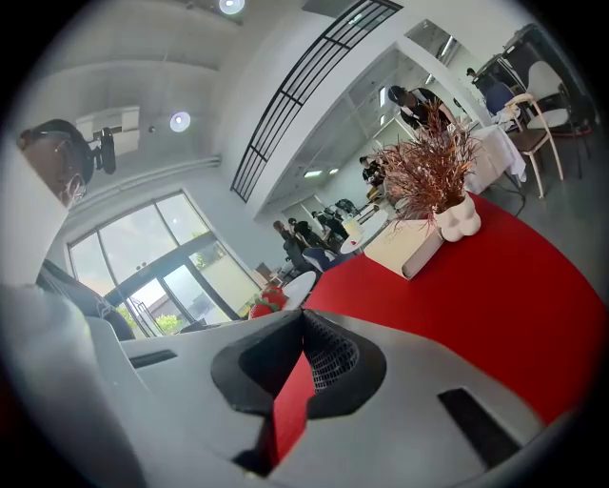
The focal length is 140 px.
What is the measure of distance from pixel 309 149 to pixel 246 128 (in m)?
1.687

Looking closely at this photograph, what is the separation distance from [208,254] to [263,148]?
2931 millimetres

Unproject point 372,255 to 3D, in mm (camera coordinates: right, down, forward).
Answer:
(222, 51, 440)

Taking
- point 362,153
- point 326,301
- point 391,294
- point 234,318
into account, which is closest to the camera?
point 391,294

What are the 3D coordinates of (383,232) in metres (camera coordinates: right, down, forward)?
(0.281, -0.029, 0.469)

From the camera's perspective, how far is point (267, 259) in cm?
363.5

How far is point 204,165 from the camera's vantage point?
351.8cm

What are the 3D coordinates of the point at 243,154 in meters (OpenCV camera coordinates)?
(-1.637, -2.281, 3.330)

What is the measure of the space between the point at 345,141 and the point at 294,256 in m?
3.779

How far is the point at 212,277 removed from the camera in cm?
295.5

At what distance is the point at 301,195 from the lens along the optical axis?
5.214 meters

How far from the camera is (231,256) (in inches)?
135.06

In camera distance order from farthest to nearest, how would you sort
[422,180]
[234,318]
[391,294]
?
[234,318], [391,294], [422,180]

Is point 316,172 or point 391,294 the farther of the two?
point 316,172

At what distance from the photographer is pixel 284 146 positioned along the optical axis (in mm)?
2769

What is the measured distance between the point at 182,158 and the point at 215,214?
2058mm

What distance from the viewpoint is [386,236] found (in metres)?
0.426

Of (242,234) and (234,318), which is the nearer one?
(234,318)

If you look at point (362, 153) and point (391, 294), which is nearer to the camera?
point (391, 294)

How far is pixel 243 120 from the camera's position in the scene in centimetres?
281.1

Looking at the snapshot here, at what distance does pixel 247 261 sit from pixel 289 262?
104.0 centimetres

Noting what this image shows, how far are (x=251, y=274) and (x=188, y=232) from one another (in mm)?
1936

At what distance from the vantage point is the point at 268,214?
14.260 feet
